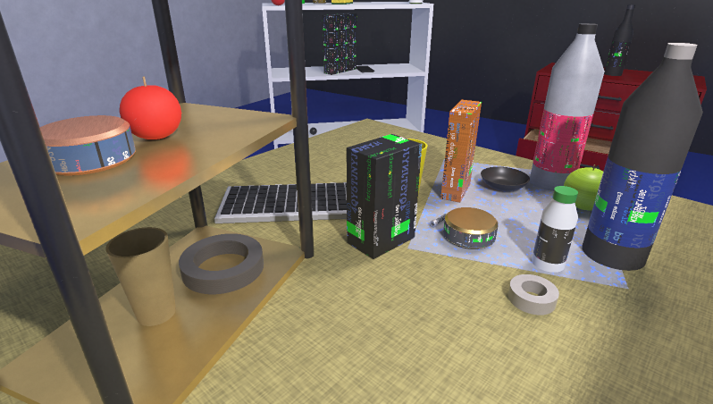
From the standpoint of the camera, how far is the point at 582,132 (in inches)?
32.57

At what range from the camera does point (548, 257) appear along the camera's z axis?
63.2cm

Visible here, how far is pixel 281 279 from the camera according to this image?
1.977 feet

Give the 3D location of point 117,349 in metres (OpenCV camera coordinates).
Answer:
(-0.272, 0.167, 0.486)

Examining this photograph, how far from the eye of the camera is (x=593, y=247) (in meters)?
0.662

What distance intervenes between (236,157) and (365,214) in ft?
0.802

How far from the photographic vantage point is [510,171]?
3.023 ft

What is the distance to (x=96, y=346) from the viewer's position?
31.6cm

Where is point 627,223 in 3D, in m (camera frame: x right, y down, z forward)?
(0.381, 0.031, 0.614)

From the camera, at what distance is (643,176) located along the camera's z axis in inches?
22.84

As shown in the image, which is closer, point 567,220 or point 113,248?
point 113,248

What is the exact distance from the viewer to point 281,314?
1.825 ft

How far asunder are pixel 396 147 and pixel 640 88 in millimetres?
326

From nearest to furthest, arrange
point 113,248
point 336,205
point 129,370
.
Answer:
point 129,370 < point 113,248 < point 336,205

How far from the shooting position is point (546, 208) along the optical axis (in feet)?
2.035

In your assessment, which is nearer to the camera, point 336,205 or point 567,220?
point 567,220

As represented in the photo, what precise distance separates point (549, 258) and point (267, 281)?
1.332ft

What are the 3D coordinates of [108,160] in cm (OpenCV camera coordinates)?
(-23.5, -3.9, 40.4)

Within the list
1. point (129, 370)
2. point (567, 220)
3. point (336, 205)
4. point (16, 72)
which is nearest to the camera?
point (16, 72)

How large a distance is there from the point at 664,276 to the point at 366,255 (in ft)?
1.417

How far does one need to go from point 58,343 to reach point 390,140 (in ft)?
1.635

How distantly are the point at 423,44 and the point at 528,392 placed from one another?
202.0cm
